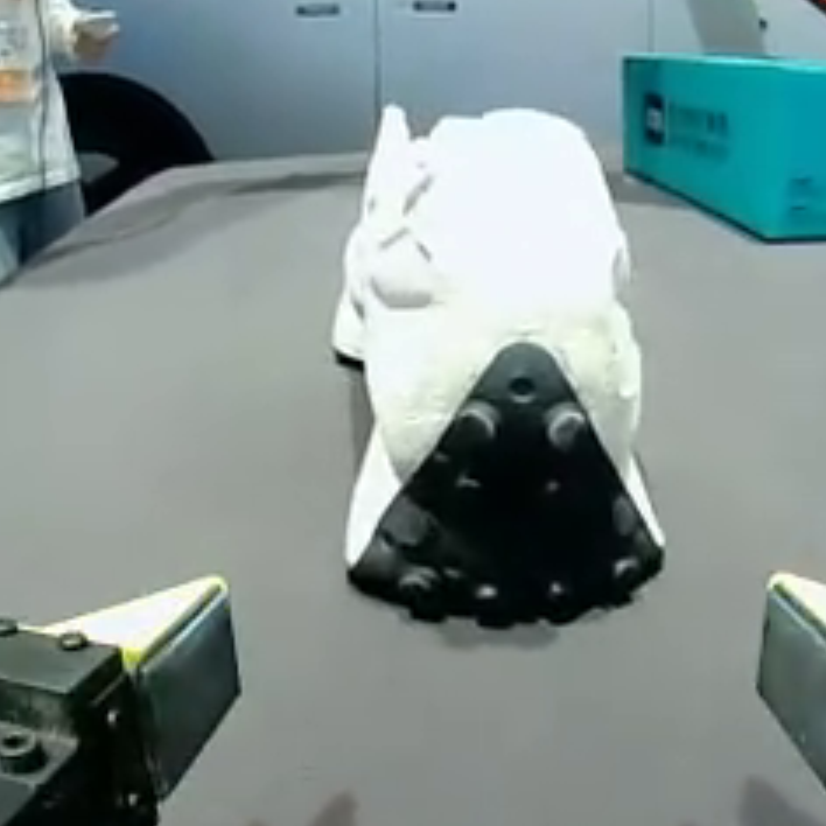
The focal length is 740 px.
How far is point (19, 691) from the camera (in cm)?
6.1
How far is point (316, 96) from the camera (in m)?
2.595
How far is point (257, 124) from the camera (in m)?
2.594
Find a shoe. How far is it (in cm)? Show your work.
Pixel: (502, 509)
Opposite edges: (365, 377), (638, 360)
Apparent span = √((638 - 365)² + (377 - 360)²) = 274 px
Physical span ≈ 7.1 cm
Depth = focal length · physical span / apparent span = 740 · 7.1 / 274 = 19.2 cm
